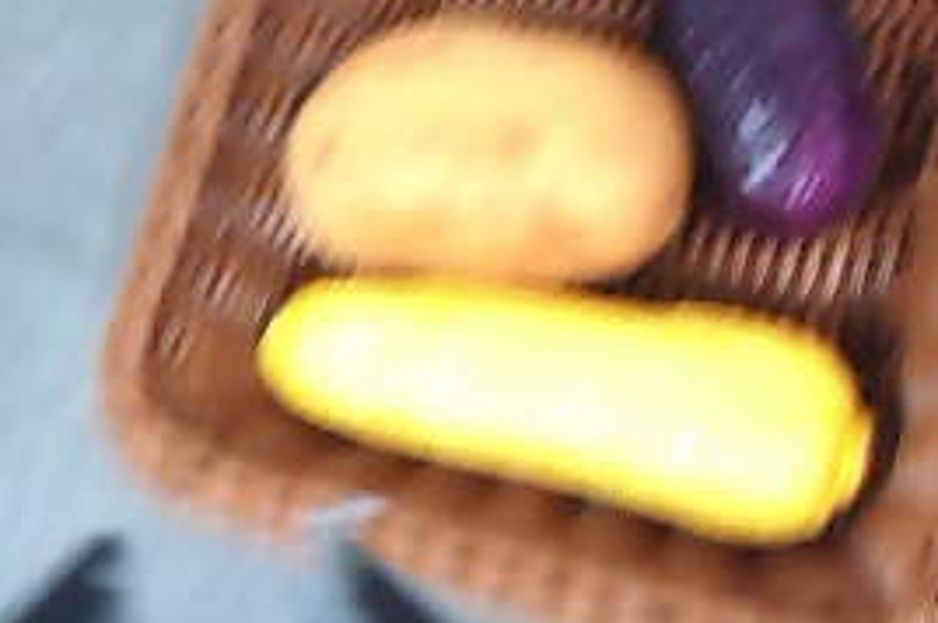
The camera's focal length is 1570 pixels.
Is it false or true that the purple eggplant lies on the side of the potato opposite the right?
false
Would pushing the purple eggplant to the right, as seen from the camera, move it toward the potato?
no
